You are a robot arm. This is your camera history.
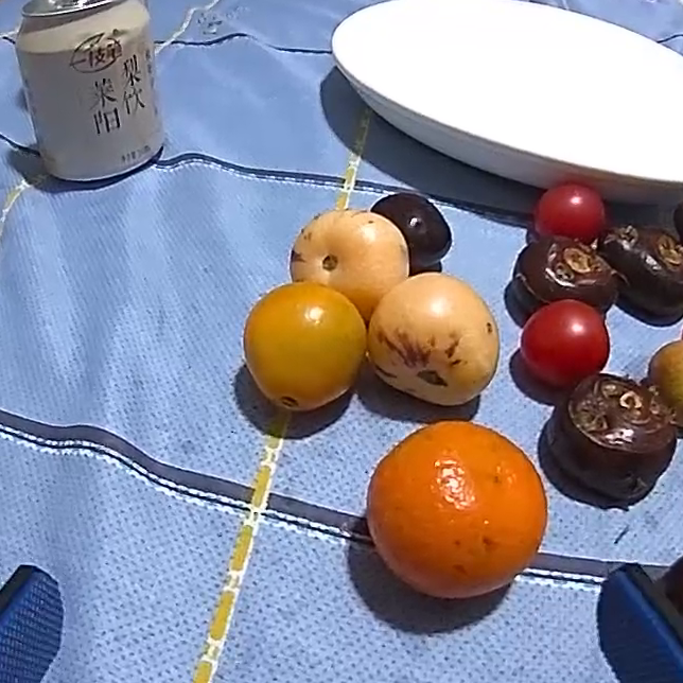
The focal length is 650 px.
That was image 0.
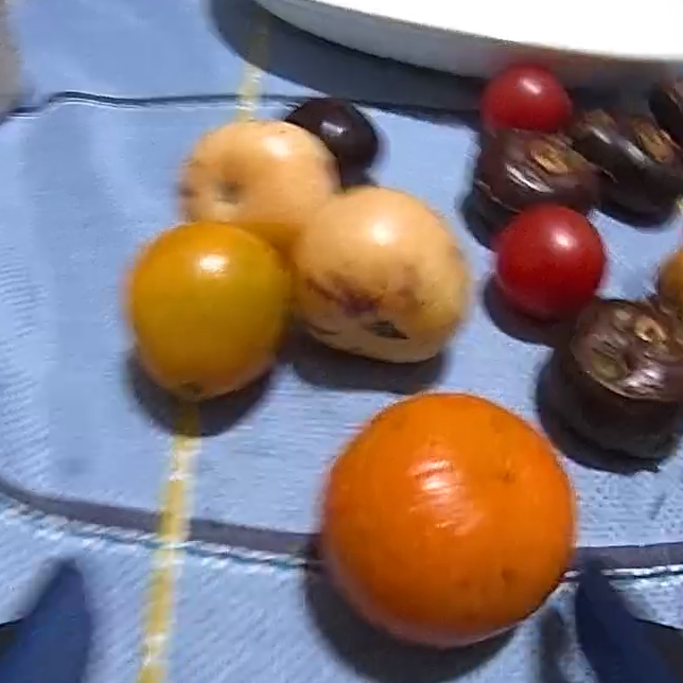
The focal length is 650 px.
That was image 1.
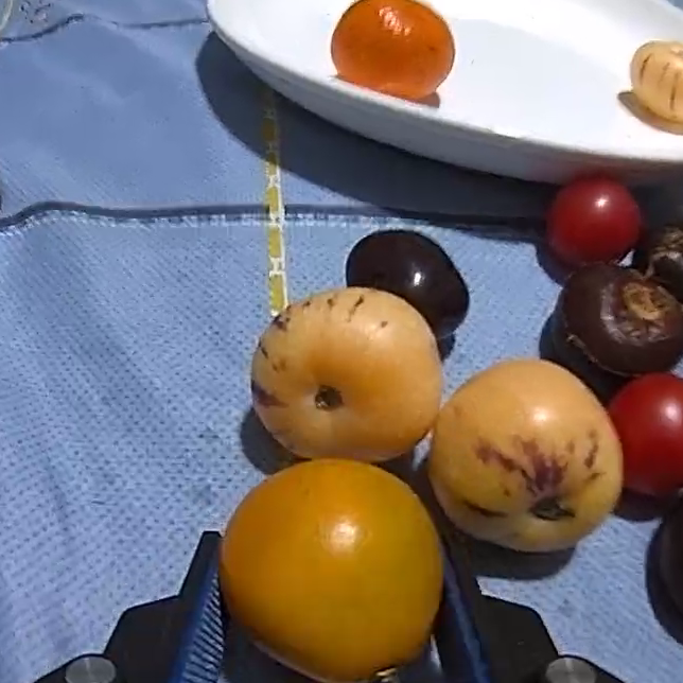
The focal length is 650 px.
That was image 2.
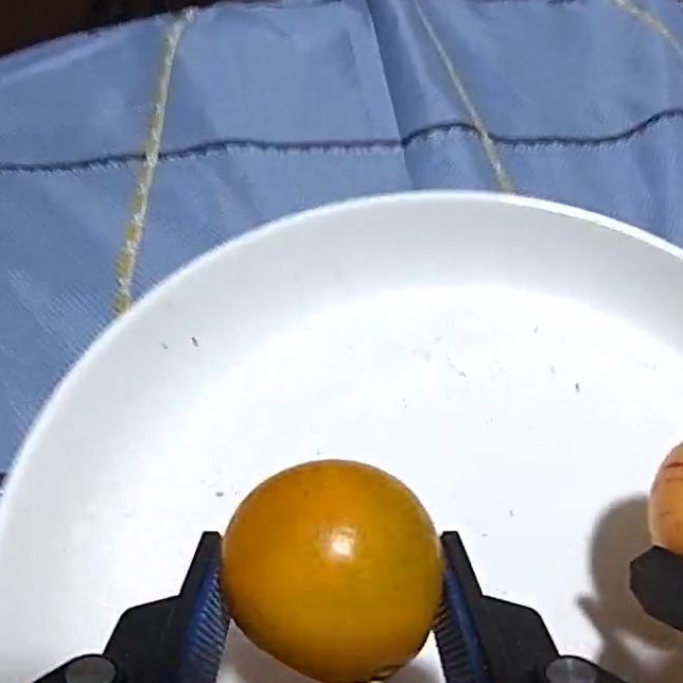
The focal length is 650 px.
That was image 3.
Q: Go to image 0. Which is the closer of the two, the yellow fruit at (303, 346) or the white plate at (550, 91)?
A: yellow fruit
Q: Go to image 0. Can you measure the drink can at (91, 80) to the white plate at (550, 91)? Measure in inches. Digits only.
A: 10.7
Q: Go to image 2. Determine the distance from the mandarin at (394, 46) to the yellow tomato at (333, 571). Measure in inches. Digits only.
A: 7.2
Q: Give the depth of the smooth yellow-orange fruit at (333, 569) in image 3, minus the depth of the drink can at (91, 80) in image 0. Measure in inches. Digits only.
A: -6.0
